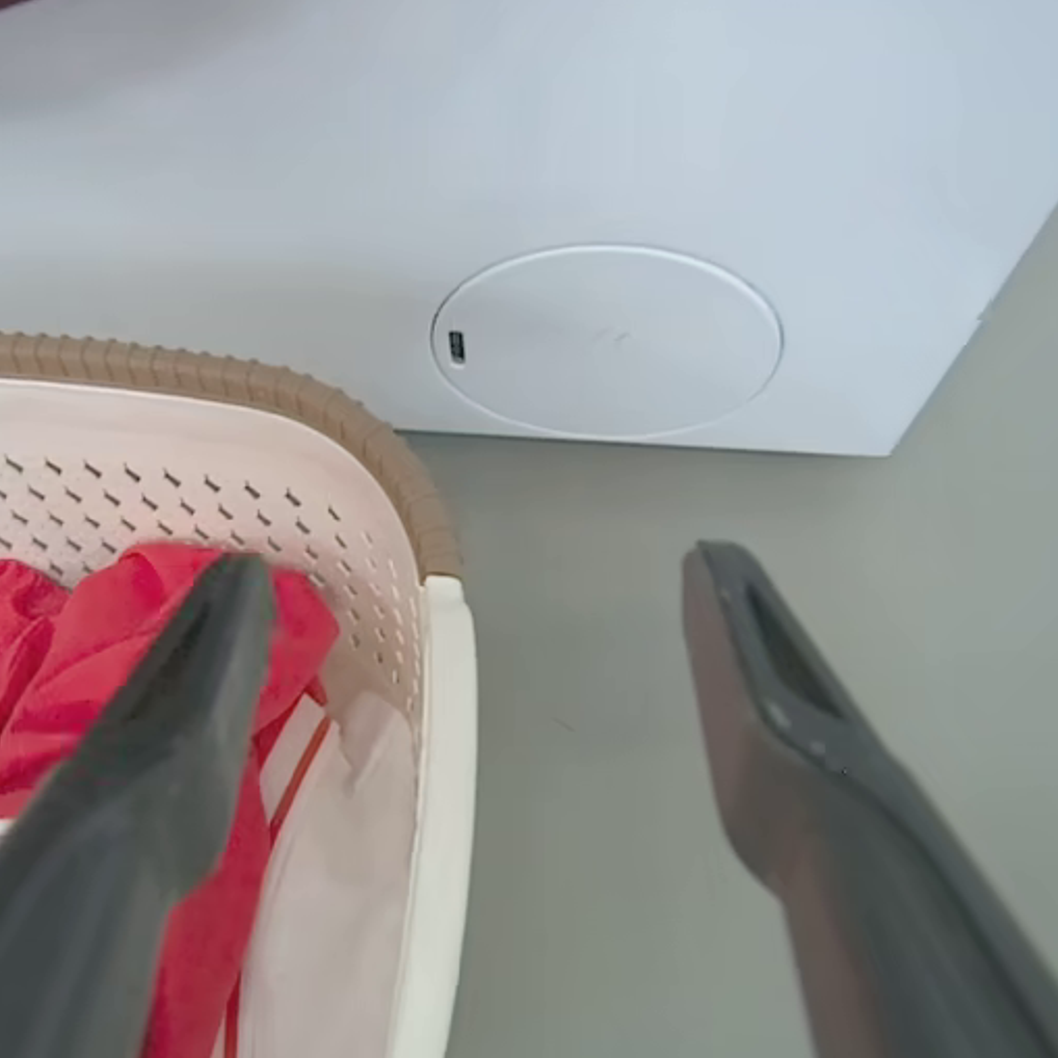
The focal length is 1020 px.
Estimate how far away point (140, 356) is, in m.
0.241
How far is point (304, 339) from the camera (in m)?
0.315
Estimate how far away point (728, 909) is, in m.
0.296
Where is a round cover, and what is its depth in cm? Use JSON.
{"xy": [605, 339], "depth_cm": 29.6}
